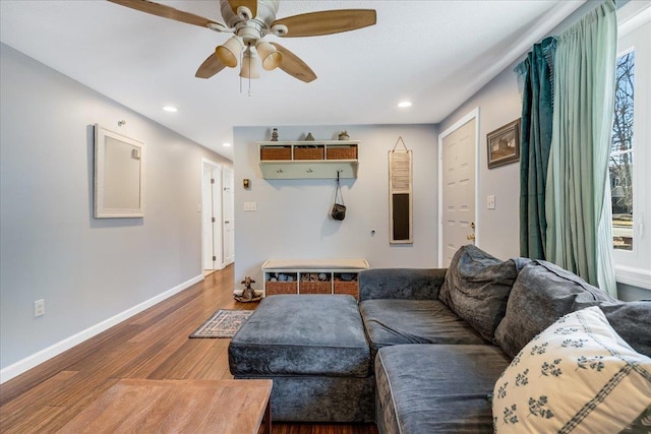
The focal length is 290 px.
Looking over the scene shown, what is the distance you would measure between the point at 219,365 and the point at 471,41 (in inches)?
118

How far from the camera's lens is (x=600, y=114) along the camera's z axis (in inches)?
57.9

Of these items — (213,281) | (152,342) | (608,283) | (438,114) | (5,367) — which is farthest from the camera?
(213,281)

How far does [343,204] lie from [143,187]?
245 cm

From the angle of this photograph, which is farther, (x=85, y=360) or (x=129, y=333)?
(x=129, y=333)

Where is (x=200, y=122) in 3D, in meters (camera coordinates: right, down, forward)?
(-1.62, -1.23, 3.79)

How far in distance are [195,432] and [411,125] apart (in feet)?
12.7

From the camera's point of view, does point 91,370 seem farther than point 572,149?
Yes

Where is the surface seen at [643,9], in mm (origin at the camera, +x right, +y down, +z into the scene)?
(1479, -965, 1356)

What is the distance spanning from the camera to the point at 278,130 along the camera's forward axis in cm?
394

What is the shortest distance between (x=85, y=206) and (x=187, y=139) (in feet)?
7.28

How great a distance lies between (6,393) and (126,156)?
2.25 metres

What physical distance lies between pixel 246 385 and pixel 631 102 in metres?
2.28

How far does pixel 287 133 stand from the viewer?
155 inches

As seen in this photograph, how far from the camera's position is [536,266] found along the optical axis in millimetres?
1511

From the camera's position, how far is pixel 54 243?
2402 millimetres

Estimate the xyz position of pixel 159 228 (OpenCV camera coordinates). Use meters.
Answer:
(-2.19, 0.15, 3.84)

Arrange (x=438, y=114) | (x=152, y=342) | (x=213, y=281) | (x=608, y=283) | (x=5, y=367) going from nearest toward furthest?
(x=608, y=283) → (x=5, y=367) → (x=152, y=342) → (x=438, y=114) → (x=213, y=281)

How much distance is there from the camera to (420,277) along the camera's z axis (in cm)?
235

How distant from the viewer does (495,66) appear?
2.41m

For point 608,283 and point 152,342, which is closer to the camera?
point 608,283

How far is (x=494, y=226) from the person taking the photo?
260cm

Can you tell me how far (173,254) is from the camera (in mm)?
4172
